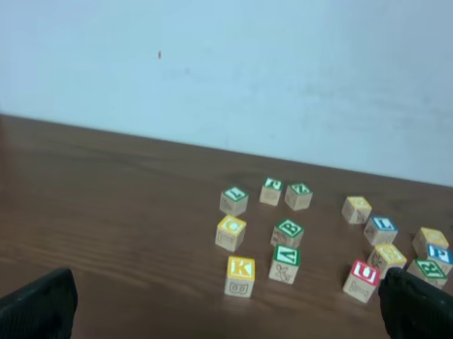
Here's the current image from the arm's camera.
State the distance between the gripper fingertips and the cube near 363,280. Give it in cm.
About 31.7 cm.

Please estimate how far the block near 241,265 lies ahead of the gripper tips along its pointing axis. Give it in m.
About 0.202 m along the axis.

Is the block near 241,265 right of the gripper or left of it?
Going by the photo, right.

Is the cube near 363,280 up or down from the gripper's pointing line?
For pointing at the cube near 363,280, the required vertical shift in the tool frame is down.

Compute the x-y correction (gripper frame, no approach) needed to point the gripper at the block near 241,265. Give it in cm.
Move 1.7 cm to the right and 17.5 cm down.

